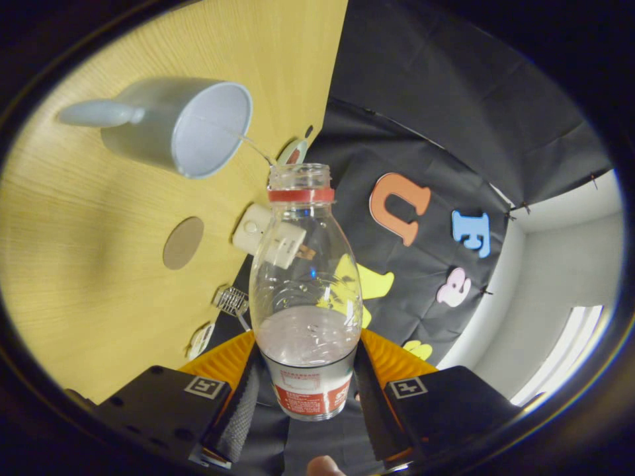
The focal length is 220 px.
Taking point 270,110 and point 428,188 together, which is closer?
point 270,110

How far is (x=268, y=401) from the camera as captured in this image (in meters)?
0.820

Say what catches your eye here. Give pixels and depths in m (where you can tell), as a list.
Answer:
- clear plastic bottle [304,290]
- pale wooden table [96,264]
- grey cup [179,125]: 0.080 m
- round brown coaster [183,242]: 0.361 m

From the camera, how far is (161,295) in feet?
1.136

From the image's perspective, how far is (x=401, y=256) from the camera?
97.8 cm

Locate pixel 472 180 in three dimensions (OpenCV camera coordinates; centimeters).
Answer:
(96.6, -42.2, 105.0)

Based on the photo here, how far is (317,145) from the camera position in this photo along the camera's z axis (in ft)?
3.031

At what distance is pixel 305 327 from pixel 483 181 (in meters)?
1.526

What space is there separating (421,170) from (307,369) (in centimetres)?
117.8

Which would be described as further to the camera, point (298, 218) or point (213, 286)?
point (213, 286)

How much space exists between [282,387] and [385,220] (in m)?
0.948

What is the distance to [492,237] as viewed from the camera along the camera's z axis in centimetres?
111.3

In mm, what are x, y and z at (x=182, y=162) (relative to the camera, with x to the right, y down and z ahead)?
(-77, -51, 101)

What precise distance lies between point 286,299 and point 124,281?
0.308 metres

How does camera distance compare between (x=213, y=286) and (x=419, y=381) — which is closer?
(x=419, y=381)

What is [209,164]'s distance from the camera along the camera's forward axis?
0.427 ft

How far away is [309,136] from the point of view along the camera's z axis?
784 mm

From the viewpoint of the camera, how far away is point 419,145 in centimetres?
99.8
